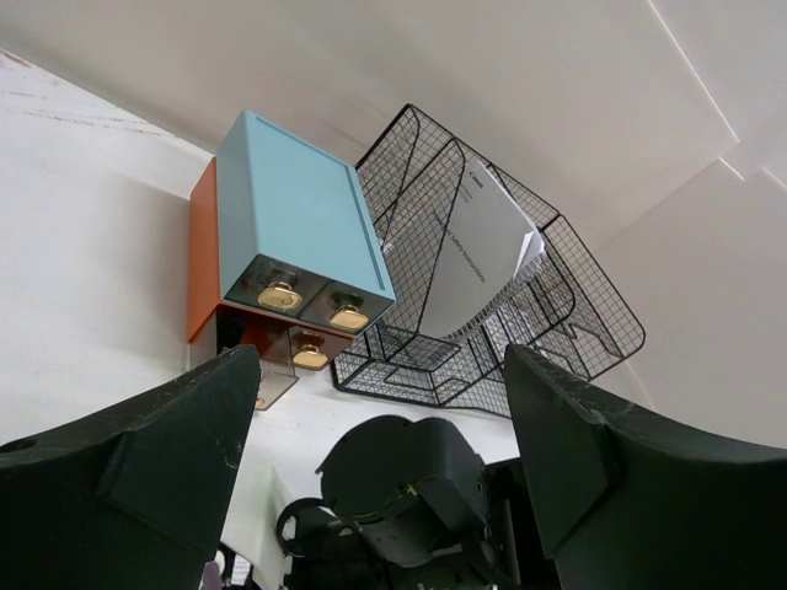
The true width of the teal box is 17 centimeters.
